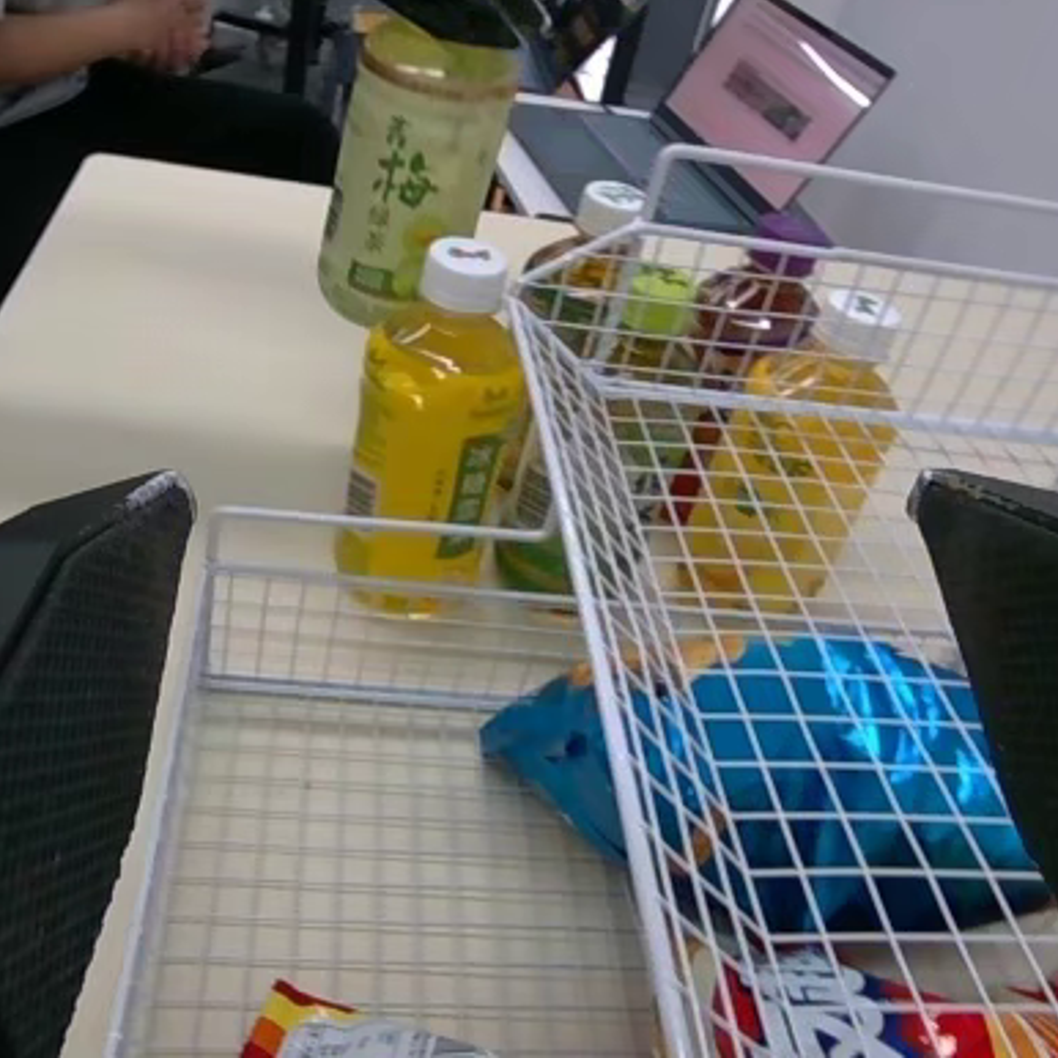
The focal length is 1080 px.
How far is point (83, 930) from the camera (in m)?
0.07
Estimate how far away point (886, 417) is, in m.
0.42
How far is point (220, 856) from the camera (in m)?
0.37
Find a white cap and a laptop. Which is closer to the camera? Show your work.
White cap: pixel (464, 275), depth ≈ 39.8 cm
Laptop: pixel (782, 86), depth ≈ 123.0 cm
Compare the depths: 39.8 < 123.0
Answer: white cap
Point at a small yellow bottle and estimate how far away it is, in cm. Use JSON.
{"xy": [439, 415], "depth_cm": 41.0}
